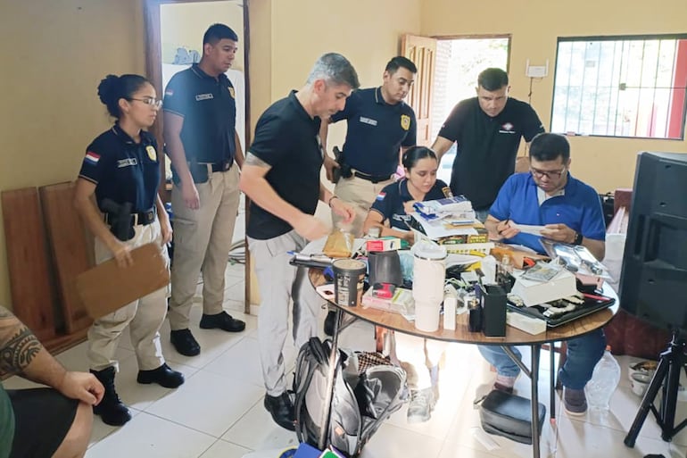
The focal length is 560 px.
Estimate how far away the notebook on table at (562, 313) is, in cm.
167.9
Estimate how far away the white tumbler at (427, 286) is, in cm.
161.1
